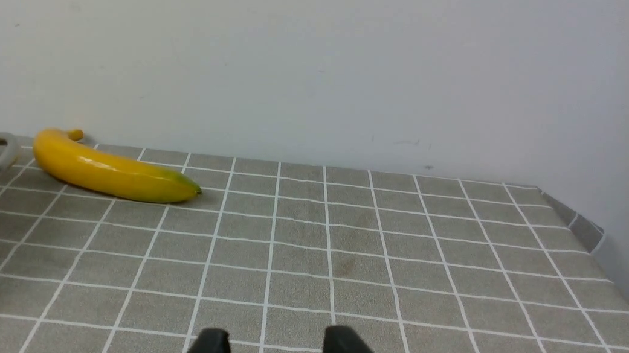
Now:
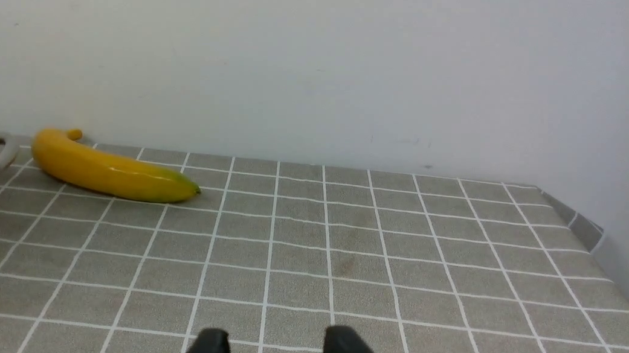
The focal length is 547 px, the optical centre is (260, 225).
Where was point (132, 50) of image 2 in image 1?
[133, 51]
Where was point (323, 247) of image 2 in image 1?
[324, 247]
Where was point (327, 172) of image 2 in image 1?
[328, 172]
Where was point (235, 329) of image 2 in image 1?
[237, 330]
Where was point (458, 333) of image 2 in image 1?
[458, 334]
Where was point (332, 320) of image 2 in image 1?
[332, 321]
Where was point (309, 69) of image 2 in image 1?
[309, 70]
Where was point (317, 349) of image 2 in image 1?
[318, 350]
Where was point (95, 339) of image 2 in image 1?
[97, 339]
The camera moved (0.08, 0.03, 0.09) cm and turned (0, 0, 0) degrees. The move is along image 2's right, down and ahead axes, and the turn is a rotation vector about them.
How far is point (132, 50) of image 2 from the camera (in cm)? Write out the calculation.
Match in image 1: (133, 51)
Lens distortion: small
With the camera's turn undone = (133, 51) rotated by (0, 0, 0) degrees = (133, 51)
Shift in x = 133 - 132 = 1 px, too small to triangulate
Depth: about 54.6 cm
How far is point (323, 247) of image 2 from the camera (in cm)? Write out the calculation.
Match in image 1: (324, 247)
Lens distortion: small
With the camera's turn undone = (324, 247) rotated by (0, 0, 0) degrees = (324, 247)
Shift in x = 324 - 323 = 1 px, too small to triangulate
Depth: about 45.9 cm
